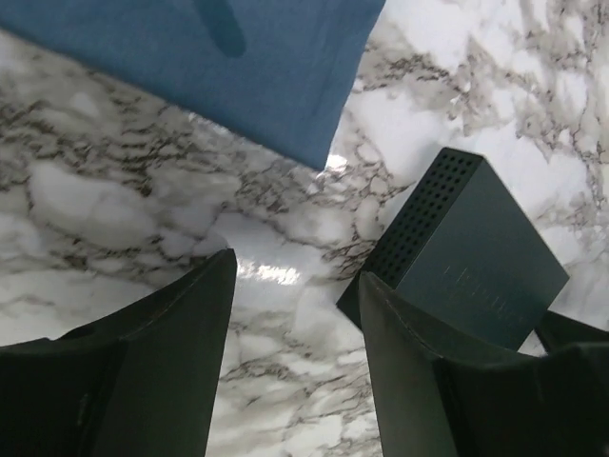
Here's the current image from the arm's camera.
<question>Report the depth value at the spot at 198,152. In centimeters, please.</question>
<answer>13.1 centimeters.</answer>
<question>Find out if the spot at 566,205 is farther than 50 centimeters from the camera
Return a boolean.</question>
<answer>False</answer>
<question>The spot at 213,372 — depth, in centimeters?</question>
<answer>12.5 centimeters.</answer>
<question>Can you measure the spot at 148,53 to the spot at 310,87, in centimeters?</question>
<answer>5.2 centimeters.</answer>
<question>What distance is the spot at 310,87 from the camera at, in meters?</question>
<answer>0.128 meters.</answer>
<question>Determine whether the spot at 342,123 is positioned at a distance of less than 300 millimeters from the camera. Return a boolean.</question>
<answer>True</answer>
